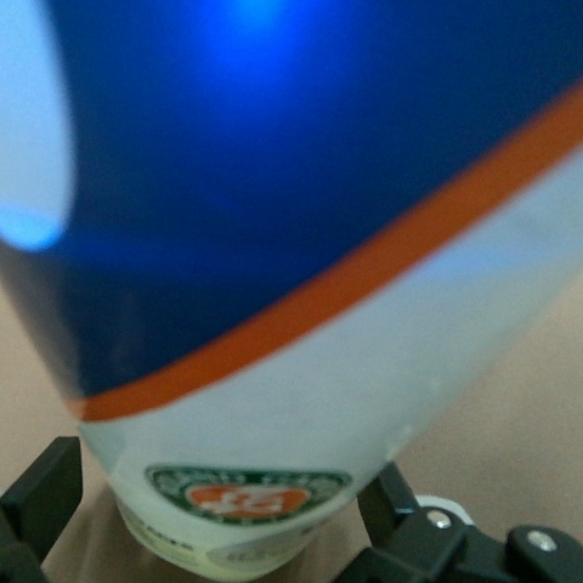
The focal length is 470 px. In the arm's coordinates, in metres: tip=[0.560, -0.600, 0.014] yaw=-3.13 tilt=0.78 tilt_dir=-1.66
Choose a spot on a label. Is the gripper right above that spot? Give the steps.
Label: at (225, 497)
Spot straight below the gripper: (222, 474)
Error right in the picture ≈ 0.000 m
Error up in the picture ≈ -0.022 m
Picture right, in the arm's axes = (cos(yaw), sin(yaw)) = (cos(-3.13), sin(-3.13)) = (-1.000, -0.012)
Picture up, in the arm's axes = (-sin(yaw), cos(yaw)) = (0.012, -1.000)
Move = error right · picture right + error up · picture up = 0.000 · (-1.000, -0.012) + (-0.022) · (0.012, -1.000) = (0.000, 0.022) m
Target = tip + move = (0.560, -0.600) + (0.000, 0.022) = (0.560, -0.578) m
Distance to move = √(0.000² + 0.022²) = 0.022 m
Lined up (within 0.02 m)? 0.022 ≥ 0.02, so no
